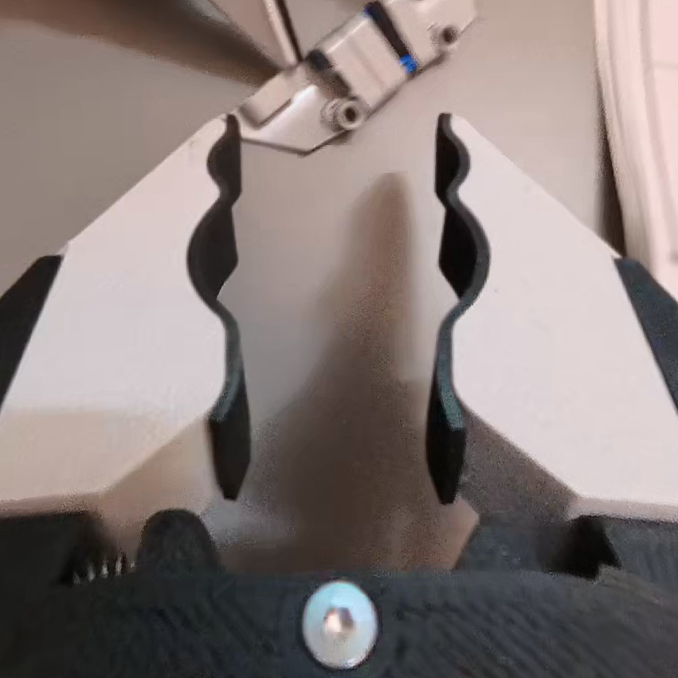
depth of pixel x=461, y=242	10 centimetres.
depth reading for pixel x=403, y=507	17 centimetres.
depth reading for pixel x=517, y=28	17 centimetres.
